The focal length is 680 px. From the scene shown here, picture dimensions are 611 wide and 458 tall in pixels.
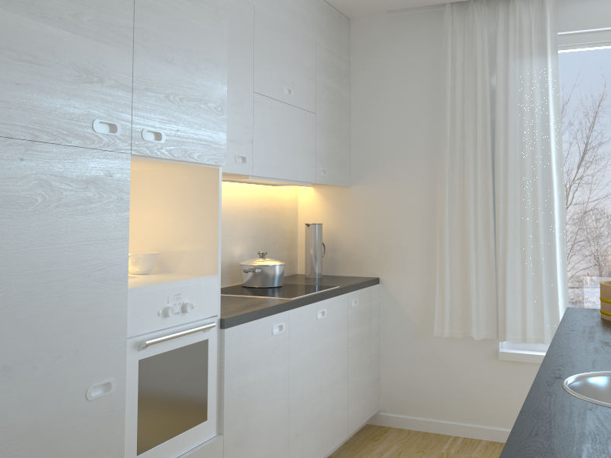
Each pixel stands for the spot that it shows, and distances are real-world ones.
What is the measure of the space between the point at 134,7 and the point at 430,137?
263 cm

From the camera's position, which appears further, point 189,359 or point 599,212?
point 599,212

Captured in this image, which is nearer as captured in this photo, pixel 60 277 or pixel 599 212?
pixel 60 277

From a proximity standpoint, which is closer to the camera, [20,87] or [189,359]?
[20,87]

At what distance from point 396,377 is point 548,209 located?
4.71ft

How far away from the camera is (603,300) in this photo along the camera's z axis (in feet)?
9.08

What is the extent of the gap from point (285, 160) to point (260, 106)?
1.29 ft

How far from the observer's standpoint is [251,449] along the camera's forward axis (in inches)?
116

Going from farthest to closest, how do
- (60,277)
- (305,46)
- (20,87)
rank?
(305,46) → (60,277) → (20,87)

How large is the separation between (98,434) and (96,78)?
1.05 m

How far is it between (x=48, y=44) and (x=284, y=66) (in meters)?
1.96

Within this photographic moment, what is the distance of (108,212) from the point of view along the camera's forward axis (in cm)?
206

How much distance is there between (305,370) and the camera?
11.3 feet

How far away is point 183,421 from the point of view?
250cm

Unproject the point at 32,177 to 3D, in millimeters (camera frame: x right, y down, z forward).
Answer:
(-721, -136, 1781)

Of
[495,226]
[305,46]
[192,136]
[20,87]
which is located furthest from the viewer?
[495,226]

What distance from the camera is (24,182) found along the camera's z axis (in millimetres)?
1755

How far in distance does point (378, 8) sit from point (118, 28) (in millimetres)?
2628

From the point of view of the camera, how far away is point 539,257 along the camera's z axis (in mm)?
4038

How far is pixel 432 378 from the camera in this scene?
14.5 feet

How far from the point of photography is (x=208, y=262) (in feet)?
8.92

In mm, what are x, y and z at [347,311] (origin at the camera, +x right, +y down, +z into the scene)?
(241, 471, 3992)

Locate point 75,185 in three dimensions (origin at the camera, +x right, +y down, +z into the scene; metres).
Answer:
(-0.66, -0.12, 1.93)
